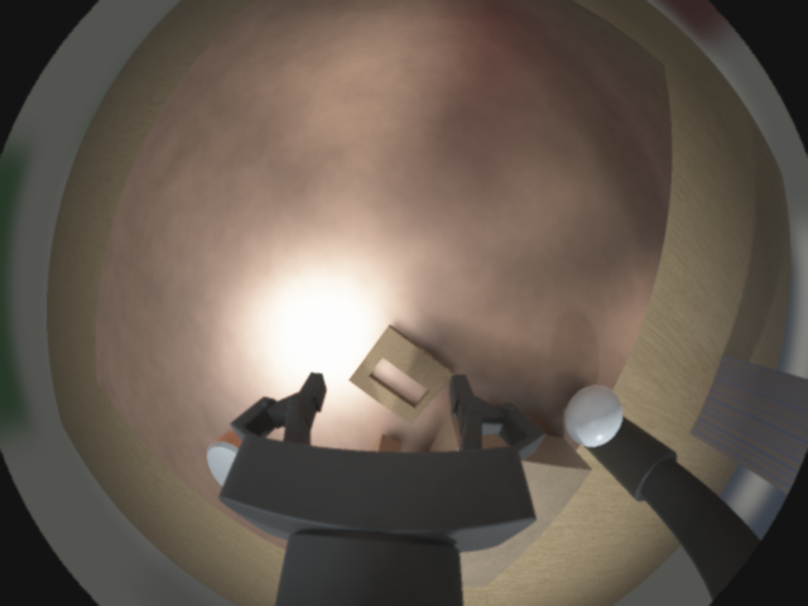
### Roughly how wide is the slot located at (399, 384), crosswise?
0.02 meters

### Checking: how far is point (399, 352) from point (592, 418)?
0.17 meters

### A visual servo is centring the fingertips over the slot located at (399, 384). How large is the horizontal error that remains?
0.03 meters

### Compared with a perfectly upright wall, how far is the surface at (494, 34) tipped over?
90°

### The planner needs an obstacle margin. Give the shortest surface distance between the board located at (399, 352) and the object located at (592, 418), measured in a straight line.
0.11 meters

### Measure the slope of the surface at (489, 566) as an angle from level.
0°

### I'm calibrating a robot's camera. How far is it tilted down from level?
85°

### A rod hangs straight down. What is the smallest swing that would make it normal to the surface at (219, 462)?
0°

